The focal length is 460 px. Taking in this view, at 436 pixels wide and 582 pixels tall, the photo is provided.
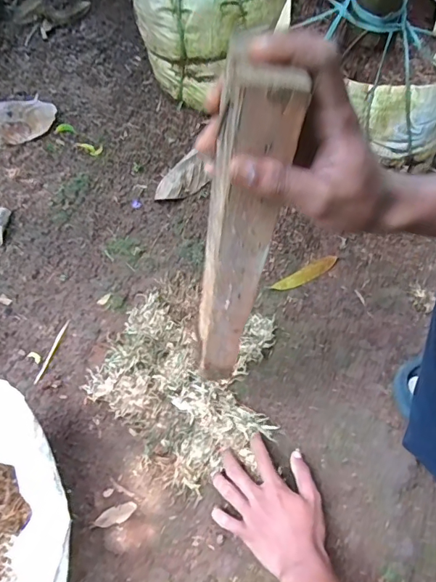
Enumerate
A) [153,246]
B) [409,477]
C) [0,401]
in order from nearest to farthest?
[0,401], [409,477], [153,246]

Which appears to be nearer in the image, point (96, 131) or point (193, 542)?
point (193, 542)

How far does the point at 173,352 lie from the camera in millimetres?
673

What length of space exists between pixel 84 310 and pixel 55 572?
1.208 feet

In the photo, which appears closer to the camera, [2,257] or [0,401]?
[0,401]

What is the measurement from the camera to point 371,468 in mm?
577

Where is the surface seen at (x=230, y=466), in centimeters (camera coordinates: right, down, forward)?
(1.5, 21.3, 55.7)

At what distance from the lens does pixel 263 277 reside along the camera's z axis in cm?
74.6

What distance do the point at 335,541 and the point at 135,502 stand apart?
0.816ft

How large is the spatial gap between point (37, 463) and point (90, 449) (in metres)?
0.137

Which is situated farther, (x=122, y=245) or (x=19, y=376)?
(x=122, y=245)

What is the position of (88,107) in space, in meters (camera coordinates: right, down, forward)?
(-0.270, -0.382, 0.984)

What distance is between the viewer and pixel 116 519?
576mm

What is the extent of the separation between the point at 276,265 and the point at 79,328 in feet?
1.055

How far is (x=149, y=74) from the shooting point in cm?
102.7

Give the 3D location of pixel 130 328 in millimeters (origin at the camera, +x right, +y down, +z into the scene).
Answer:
(-132, 57, 704)

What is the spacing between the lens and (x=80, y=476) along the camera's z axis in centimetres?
60.4

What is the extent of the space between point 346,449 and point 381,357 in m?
0.151

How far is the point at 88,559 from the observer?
0.549 m

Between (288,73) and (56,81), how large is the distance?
953 mm

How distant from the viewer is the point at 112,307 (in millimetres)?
723

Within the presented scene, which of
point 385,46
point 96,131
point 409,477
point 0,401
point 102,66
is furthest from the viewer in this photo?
point 102,66

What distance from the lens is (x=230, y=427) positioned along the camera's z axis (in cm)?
61.0
